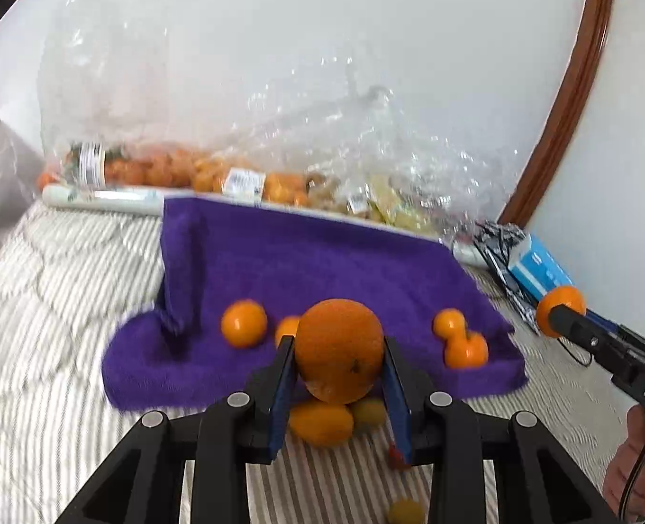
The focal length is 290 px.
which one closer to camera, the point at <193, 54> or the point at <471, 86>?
The point at <193, 54>.
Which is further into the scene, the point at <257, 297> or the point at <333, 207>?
The point at <333, 207>.
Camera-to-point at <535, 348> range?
32 cm.
